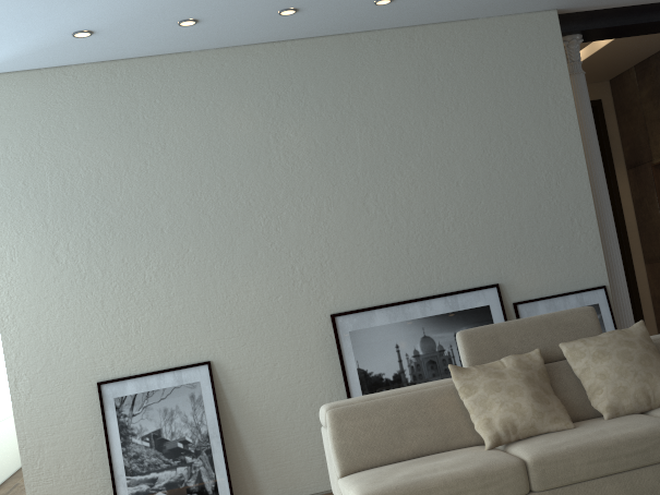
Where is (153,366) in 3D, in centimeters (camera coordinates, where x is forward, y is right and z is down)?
(623, -111, 75)

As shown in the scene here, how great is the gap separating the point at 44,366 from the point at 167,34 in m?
2.18

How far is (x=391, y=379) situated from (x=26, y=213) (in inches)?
99.5

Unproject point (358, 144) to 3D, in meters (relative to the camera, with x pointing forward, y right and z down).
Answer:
(6.54, 0.19, -0.70)

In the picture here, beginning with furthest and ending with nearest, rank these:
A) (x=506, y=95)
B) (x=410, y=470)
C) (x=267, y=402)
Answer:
(x=506, y=95), (x=267, y=402), (x=410, y=470)

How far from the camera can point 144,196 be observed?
631 cm

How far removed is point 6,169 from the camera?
6.20 metres

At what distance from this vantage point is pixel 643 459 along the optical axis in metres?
4.33

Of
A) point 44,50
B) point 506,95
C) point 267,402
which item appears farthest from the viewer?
point 506,95

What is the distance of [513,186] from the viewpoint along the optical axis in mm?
6674

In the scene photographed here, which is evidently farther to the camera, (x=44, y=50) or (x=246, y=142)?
(x=246, y=142)

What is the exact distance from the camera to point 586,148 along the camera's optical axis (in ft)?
23.7

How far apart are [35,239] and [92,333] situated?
0.68 meters

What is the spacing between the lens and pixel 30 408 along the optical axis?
6.10 meters

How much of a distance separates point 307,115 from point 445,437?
8.65 ft

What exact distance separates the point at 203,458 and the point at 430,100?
2.80 m

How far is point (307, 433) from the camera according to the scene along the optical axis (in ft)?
20.8

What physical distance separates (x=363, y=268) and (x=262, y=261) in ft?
2.21

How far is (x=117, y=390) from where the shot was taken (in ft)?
20.2

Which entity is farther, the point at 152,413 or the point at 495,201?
the point at 495,201

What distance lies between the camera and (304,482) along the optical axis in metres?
6.30

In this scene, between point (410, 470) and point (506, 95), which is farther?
point (506, 95)

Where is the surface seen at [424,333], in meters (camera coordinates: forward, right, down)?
(6.44, 0.64, 0.57)
